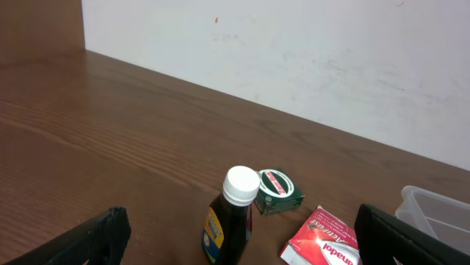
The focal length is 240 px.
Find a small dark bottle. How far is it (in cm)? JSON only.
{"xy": [228, 224], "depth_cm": 20.8}
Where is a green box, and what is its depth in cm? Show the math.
Location: (280, 197)
Opposite edges: (273, 169), (281, 211)
Apparent size = √((281 - 273)² + (211 - 169)²) = 43 px
Physical size ≈ 6.2 cm
Distance from the camera = focal length × physical size / apparent size = 240 × 6.2 / 43 = 34.6 cm
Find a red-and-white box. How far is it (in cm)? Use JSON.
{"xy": [322, 245], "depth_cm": 25.5}
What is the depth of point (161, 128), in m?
0.43
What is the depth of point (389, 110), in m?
0.55
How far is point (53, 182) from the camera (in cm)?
28.3
